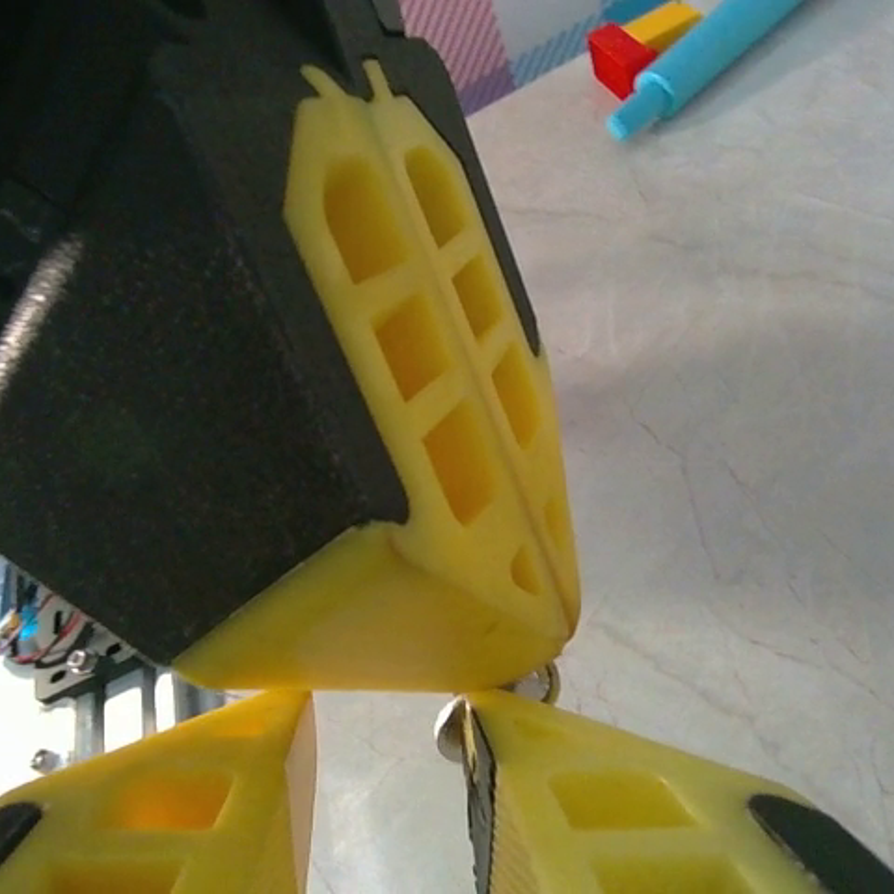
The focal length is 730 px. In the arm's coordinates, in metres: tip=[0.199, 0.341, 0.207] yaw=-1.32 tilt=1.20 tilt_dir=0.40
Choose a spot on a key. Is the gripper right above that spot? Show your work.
Key: pixel (546, 686)
Spot straight below the gripper: (390, 725)
Gap right in the image ≈ 0.020 m
Gap up in the image ≈ 0.002 m
Image right, in the arm's axes = (cos(yaw), sin(yaw)) = (cos(-1.32), sin(-1.32)) = (0.248, -0.969)
Image up, in the arm's axes = (-sin(yaw), cos(yaw)) = (0.969, 0.248)
Move = gap right × image right + gap up × image up = 0.020 × (0.248, -0.969) + 0.002 × (0.969, 0.248) = (0.007, -0.019) m
New position = tip + move = (0.199, 0.341) + (0.007, -0.019) = (0.206, 0.322) m
Length of the move = √(0.007² + (-0.019)²) = 0.02025 m
Lined up (within 0.02 m)? 0.02025 ≥ 0.02, so no
